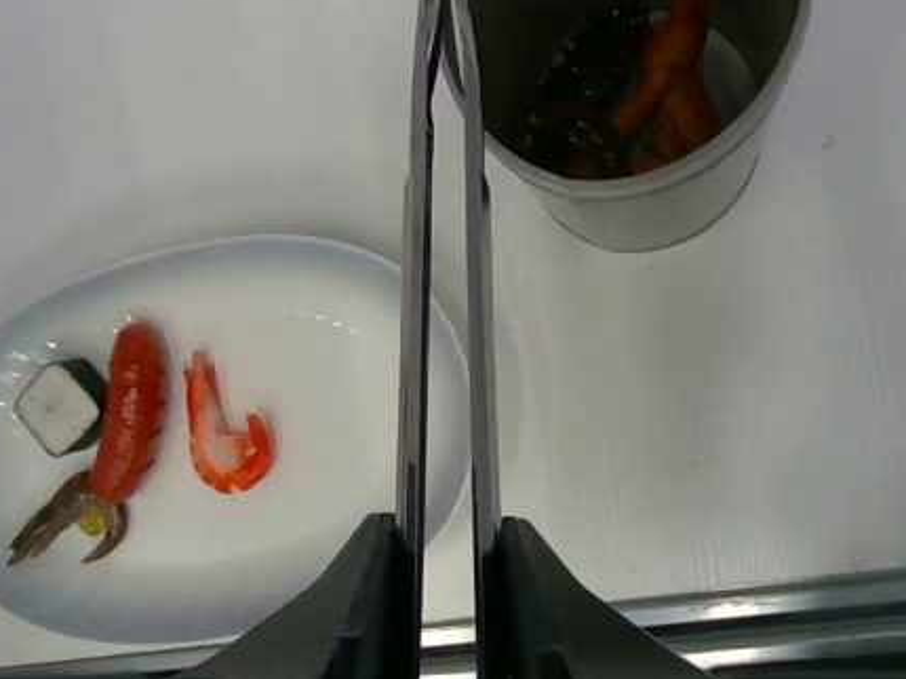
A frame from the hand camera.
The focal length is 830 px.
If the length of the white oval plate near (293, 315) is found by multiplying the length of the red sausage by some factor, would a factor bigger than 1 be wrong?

No.

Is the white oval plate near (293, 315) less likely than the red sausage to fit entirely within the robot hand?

Yes.

